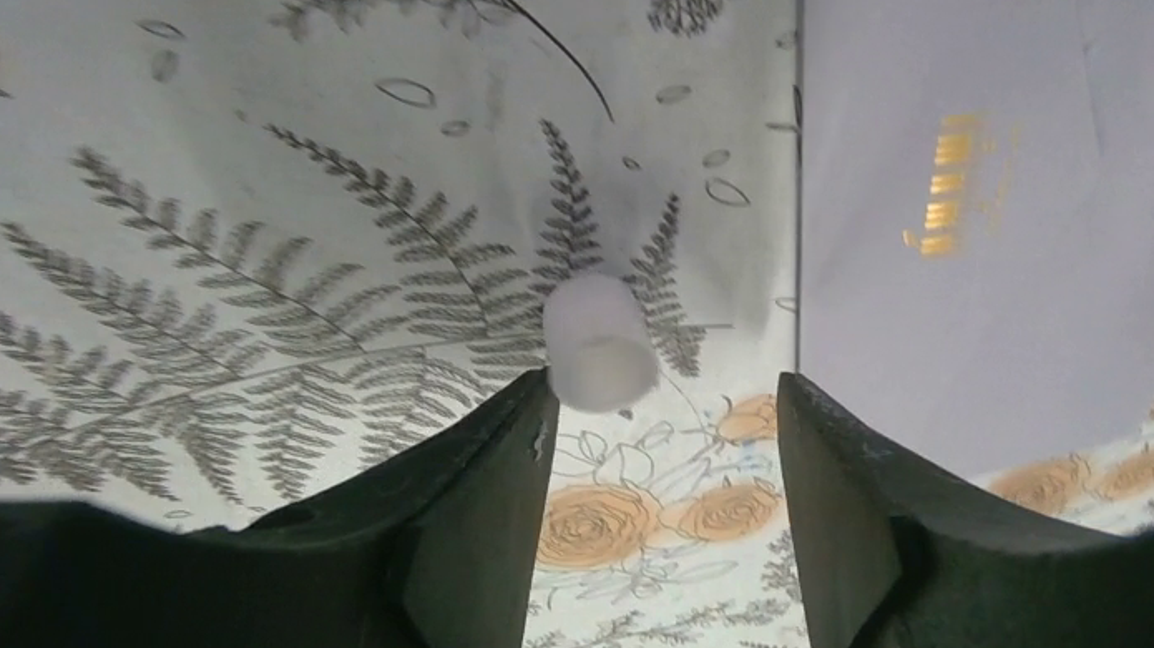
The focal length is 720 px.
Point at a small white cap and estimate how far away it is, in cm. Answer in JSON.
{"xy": [603, 363], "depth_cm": 13.7}
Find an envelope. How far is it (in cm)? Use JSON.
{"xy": [1066, 39], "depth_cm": 13.0}
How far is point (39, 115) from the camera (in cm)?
10.5
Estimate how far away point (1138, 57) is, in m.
0.136
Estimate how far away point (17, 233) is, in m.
0.116
